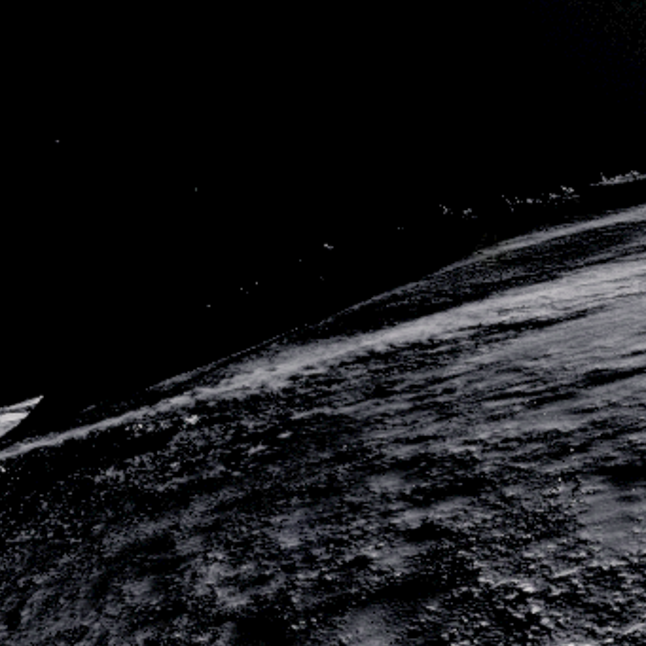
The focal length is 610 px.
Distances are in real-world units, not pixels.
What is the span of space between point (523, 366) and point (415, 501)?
6565mm

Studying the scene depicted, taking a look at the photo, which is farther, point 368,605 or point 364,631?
point 368,605

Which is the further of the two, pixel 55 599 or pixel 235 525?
pixel 55 599

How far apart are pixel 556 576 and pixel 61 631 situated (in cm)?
796

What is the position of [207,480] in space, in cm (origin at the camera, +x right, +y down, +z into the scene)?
(-279, 402, 1551)

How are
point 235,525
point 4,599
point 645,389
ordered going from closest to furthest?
point 645,389 → point 235,525 → point 4,599

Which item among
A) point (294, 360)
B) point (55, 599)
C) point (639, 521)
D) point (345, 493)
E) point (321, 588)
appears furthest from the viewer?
point (294, 360)

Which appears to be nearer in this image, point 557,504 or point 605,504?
point 605,504

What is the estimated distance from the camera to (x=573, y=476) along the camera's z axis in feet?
20.0

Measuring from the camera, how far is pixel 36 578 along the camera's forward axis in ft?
45.3

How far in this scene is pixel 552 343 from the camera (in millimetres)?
14397

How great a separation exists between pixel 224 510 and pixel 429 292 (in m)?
36.7

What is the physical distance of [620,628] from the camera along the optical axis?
3.54 meters

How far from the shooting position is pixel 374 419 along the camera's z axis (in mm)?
14110

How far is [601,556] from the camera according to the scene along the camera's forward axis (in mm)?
4421

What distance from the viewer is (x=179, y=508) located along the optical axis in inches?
553

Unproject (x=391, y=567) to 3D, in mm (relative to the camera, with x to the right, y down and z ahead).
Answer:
(718, 2533, 6006)

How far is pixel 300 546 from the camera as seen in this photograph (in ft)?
26.0

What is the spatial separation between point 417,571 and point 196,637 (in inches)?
108

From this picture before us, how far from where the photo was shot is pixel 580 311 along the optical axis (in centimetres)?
1931

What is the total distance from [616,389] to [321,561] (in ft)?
16.2

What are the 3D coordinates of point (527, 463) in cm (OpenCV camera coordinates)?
(253, 174, 705)

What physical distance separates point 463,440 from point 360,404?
7671mm
